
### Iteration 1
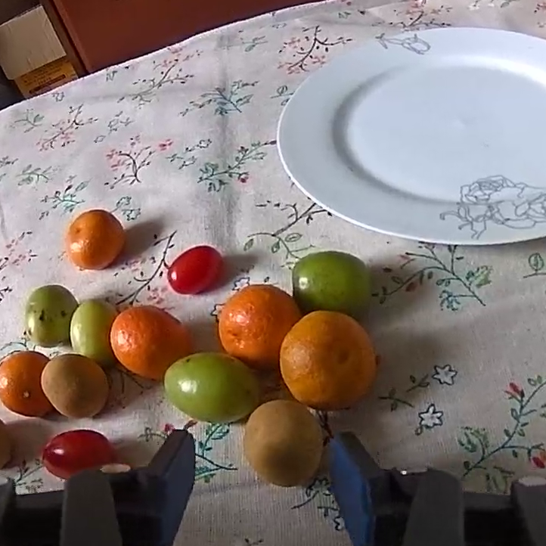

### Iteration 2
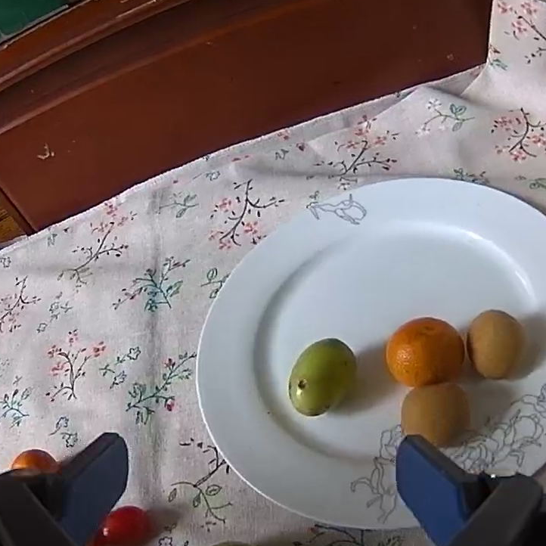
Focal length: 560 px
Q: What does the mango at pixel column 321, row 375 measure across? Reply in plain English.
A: It's about 3.7 cm across.
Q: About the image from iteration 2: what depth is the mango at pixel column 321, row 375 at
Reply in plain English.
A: Estimated at 25.1 cm.
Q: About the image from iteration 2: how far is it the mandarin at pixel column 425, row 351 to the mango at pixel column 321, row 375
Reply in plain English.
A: 4.8 cm
